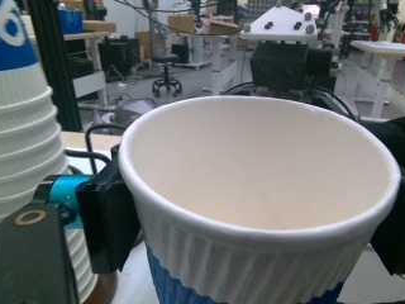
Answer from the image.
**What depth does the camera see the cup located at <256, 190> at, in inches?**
Approximately 4.2 inches

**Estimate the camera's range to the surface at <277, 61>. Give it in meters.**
Approximately 0.192 meters

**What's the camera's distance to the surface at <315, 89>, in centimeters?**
Approximately 21.4 centimeters

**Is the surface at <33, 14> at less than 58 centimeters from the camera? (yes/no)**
No

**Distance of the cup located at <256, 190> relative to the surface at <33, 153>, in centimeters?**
Approximately 15.9 centimeters

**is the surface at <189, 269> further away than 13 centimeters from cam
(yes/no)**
No

